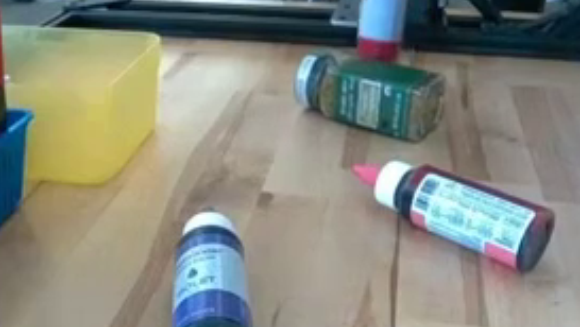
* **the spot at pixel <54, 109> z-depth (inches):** 17
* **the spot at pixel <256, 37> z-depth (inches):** 30
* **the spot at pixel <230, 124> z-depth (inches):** 22
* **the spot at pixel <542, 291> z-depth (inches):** 15
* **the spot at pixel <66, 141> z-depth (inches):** 18
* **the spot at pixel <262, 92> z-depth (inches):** 25
